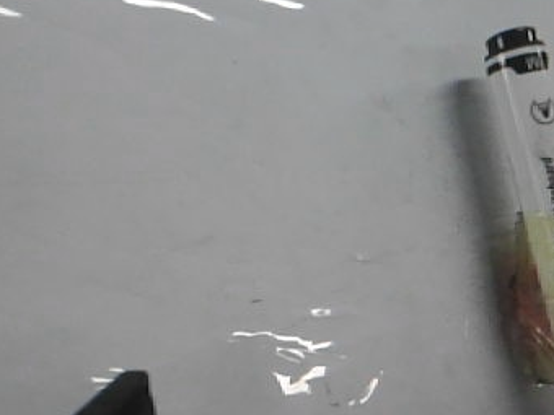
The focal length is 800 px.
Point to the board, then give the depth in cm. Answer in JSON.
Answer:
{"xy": [241, 170], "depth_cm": 20.1}

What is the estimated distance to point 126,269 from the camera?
0.192m

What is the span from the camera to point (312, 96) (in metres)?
0.207

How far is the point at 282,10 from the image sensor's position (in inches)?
8.16

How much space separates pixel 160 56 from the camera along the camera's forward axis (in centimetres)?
19.8

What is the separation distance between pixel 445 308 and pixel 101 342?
8.8 centimetres

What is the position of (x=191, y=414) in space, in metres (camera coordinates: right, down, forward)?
(-0.020, 0.049, 0.194)

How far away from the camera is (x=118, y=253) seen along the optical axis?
7.57 inches

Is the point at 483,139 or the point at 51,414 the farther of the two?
the point at 483,139

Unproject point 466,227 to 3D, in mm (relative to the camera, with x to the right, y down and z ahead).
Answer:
(52, 5, 216)

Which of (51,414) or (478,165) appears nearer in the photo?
(51,414)

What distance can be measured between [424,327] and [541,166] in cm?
5.2

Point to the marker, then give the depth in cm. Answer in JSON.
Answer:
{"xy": [553, 220], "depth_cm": 19.2}

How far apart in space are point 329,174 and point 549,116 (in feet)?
0.188

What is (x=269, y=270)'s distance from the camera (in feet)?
0.659

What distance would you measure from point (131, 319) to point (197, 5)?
78mm

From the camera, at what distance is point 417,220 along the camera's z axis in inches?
8.35

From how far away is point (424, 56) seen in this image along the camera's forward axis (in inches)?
8.54
